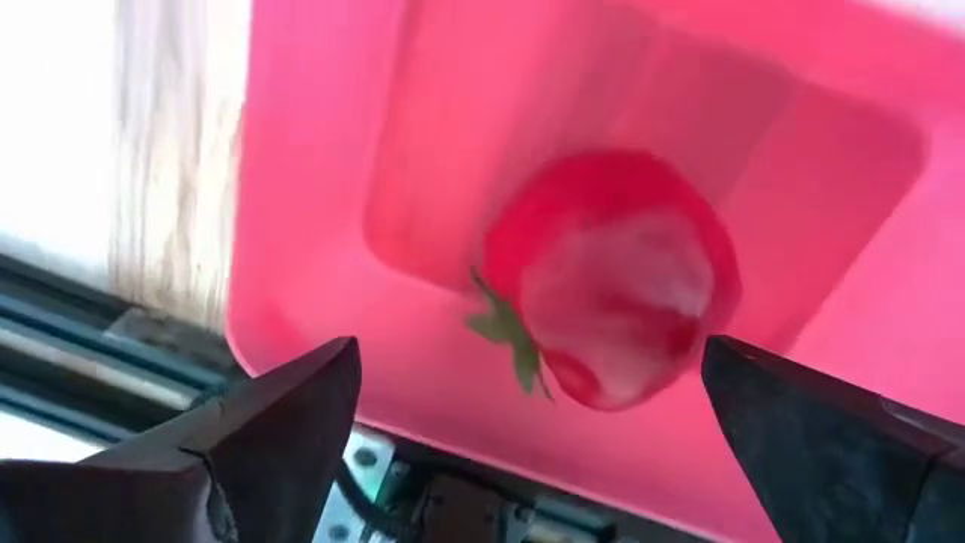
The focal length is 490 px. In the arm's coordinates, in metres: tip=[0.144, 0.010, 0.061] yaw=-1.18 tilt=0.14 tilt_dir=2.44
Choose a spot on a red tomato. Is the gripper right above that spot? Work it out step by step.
Red tomato: pixel (611, 279)
Going straight down, the gripper lands at: (536, 310)
Gap right in the picture ~ 0.019 m
Gap up in the picture ~ 0.009 m
Picture right, in the arm's axes = (cos(yaw), sin(yaw)) = (cos(-1.18), sin(-1.18)) = (0.381, -0.925)
Picture up, in the arm's axes = (-sin(yaw), cos(yaw)) = (0.925, 0.381)
Move = gap right * picture right + gap up * picture up = 0.019 * (0.381, -0.925) + 0.009 * (0.925, 0.381) = (0.016, -0.014) m
New position = tip + move = (0.144, 0.010) + (0.016, -0.014) = (0.160, -0.004) m
Distance to move = sqrt(0.016**2 + (-0.014)**2) = 0.021 m
Lined up (within 0.02 m)? 0.021 >= 0.02, so no
